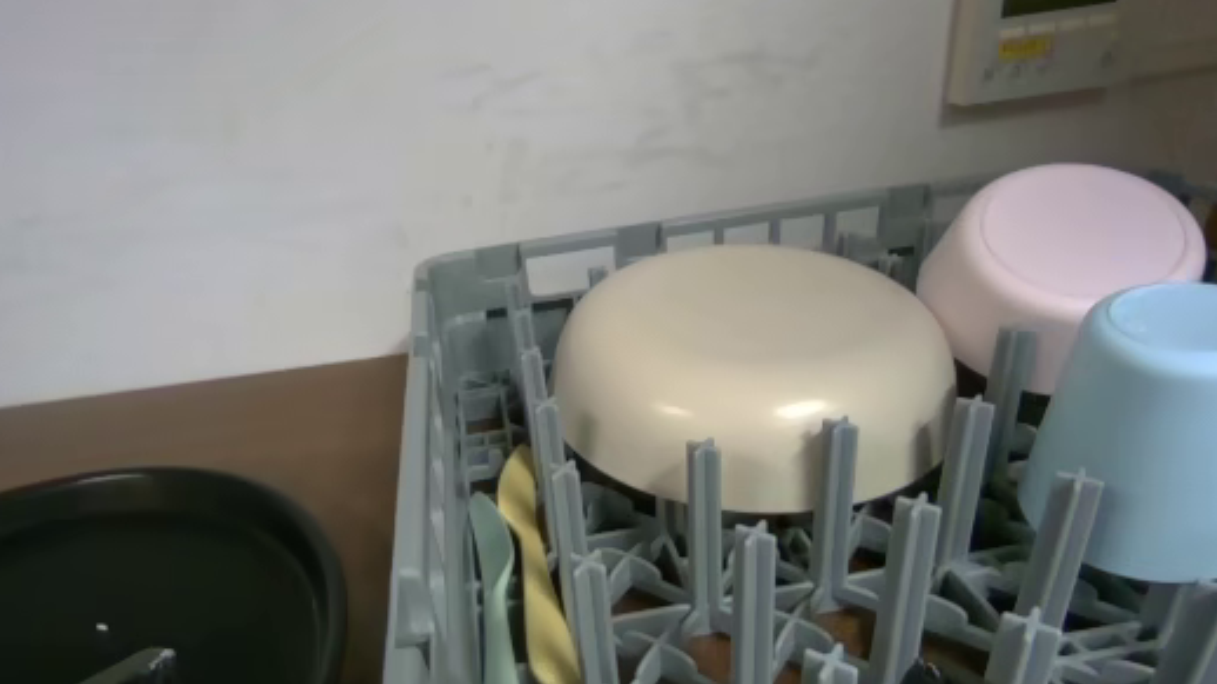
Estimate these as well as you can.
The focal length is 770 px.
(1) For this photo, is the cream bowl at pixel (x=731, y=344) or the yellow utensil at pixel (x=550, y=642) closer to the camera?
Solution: The yellow utensil
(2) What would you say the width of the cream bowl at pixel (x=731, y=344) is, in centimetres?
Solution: 17.8 cm
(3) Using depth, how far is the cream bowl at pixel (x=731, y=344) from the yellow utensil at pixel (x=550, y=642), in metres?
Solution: 0.151 m
